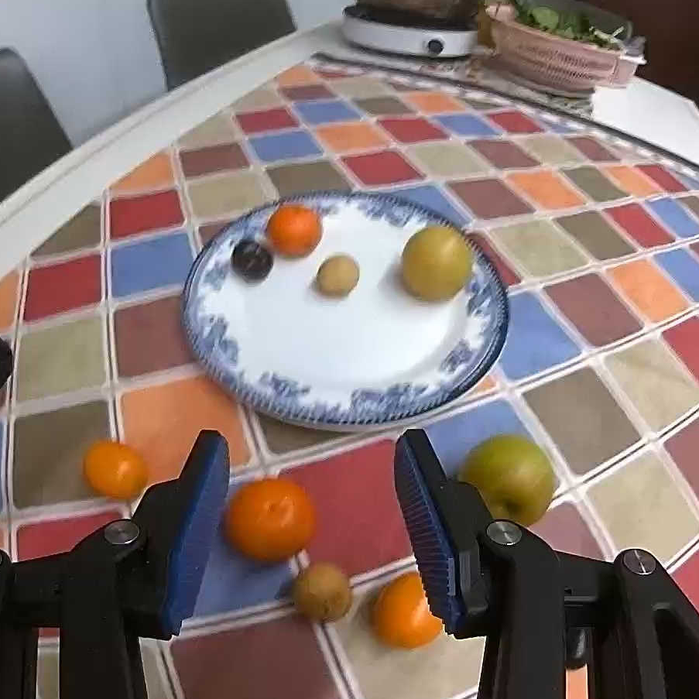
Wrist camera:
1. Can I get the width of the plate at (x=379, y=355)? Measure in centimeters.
21.4
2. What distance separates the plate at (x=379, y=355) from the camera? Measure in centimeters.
29.0
